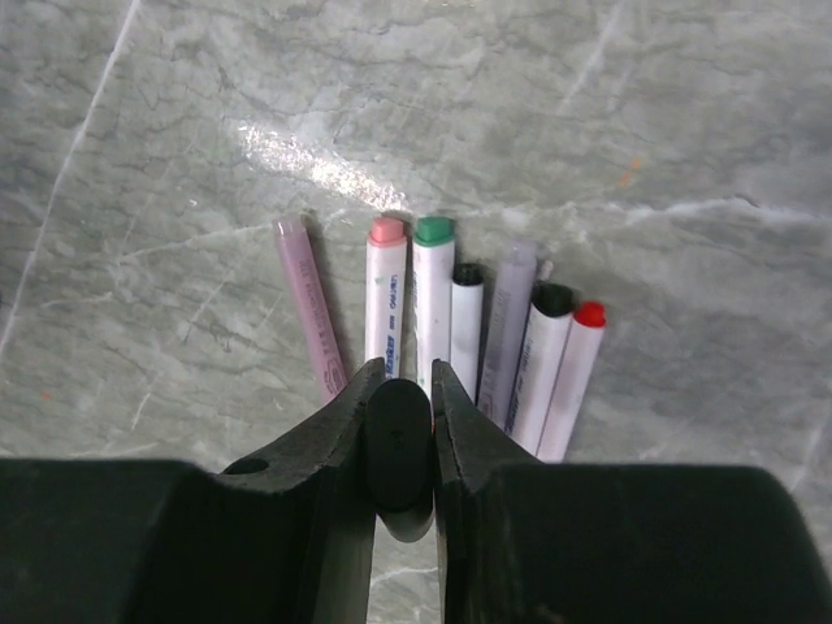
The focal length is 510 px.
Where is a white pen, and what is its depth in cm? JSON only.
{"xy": [385, 241], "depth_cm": 16.2}
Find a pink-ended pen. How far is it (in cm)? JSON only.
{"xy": [290, 233], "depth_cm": 17.3}
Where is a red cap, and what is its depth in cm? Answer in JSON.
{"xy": [590, 312], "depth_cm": 15.6}
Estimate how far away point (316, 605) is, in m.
0.076
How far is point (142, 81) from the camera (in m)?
0.174
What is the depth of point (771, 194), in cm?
13.6
